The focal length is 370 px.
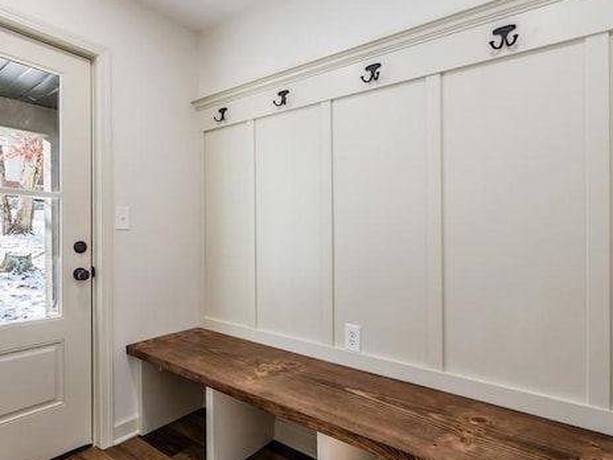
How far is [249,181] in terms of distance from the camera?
210cm

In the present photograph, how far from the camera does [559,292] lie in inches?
51.7

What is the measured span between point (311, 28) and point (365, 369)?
1651 millimetres

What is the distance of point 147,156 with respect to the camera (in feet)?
6.66

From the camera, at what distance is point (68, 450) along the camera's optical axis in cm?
169

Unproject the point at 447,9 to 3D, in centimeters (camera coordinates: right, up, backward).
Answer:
(52, 83, -150)

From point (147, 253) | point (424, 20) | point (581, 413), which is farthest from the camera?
point (147, 253)

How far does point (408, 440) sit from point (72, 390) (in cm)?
160

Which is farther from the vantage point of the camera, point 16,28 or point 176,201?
point 176,201

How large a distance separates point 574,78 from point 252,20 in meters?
1.57

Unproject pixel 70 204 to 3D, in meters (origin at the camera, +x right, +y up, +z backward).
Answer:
(-1.17, 0.13, -1.74)

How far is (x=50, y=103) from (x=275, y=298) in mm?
1472

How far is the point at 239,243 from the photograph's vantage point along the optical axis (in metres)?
2.15

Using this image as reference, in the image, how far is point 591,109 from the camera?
127 centimetres

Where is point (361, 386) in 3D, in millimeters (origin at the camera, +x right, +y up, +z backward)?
(217, -642, -1509)

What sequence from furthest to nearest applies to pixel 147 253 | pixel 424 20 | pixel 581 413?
pixel 147 253 > pixel 424 20 > pixel 581 413

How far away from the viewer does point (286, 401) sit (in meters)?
1.35

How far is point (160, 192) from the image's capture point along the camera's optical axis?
210 cm

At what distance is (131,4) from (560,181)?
7.16 ft

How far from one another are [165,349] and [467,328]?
56.6 inches

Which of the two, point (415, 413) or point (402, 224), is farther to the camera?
point (402, 224)

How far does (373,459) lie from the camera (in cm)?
161
